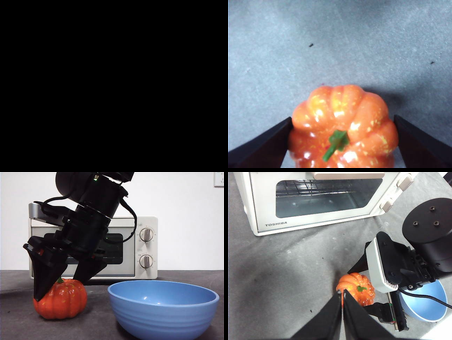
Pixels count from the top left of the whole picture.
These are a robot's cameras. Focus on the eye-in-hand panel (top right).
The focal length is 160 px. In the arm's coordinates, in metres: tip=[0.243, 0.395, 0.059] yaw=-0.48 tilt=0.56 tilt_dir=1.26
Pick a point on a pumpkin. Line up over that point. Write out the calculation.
Pumpkin: at (344, 127)
Spot straight below the gripper: (344, 121)
Gap right in the image ≈ 0.003 m
Gap up in the image ≈ -0.003 m
Image right, in the arm's axes = (cos(yaw), sin(yaw)) = (cos(-0.48), sin(-0.48)) = (0.887, -0.462)
Image up, in the arm's axes = (-sin(yaw), cos(yaw)) = (0.462, 0.887)
Move = gap right · image right + gap up · image up = 0.003 · (0.887, -0.462) + (-0.003) · (0.462, 0.887) = (0.001, -0.004) m
Target = tip + move = (0.243, 0.395) + (0.001, -0.004) = (0.244, 0.391) m
Length of the move = √(0.001² + (-0.004)²) = 0.004 m
Lined up before moving (within 0.02 m)? 0.004 < 0.02, so yes
